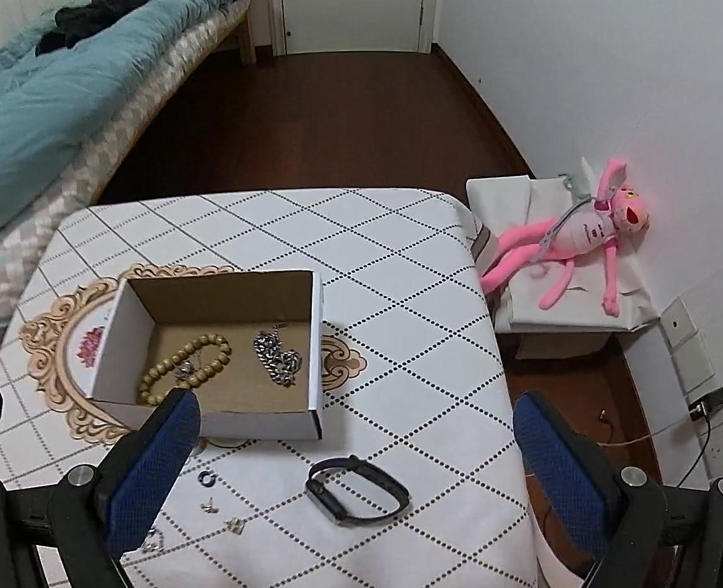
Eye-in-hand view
how far is it the white patterned table at (x=410, y=295) to the pink plush toy at (x=574, y=238)
Measure in cm. Round it. 53
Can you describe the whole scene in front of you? I'm facing a table with a white, diamond-patterned cloth, on which there is an open box, a black wristband and a few small trinkets. To the right, a pink plush toy lies on a white-covered surface near some wall sockets. A bed with blue-green bedding is on the left, and a dark wooden floor leads to a pale door at the back.
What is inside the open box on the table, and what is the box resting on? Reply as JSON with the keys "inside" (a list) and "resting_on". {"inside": ["beaded bracelet", "silver-coloured chain"], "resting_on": "patterned tablecloth"}
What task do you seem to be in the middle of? I seem to be sorting jewellery and small accessories into a box.
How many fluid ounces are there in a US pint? There are 16 US fluid ounces in a US pint.
